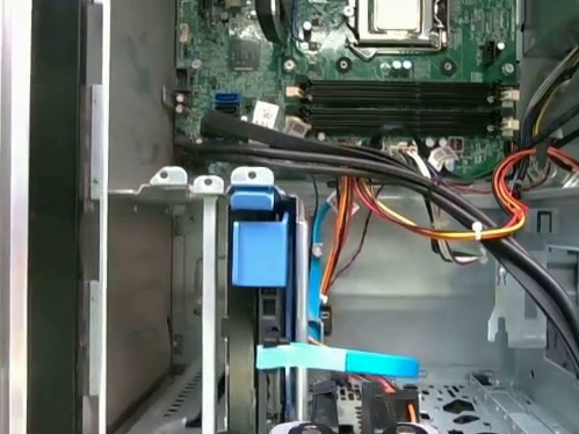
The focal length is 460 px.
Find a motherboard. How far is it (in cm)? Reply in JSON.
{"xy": [357, 38], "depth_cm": 32.9}
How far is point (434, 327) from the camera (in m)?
0.346
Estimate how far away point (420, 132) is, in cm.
32.4
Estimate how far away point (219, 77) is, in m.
0.330
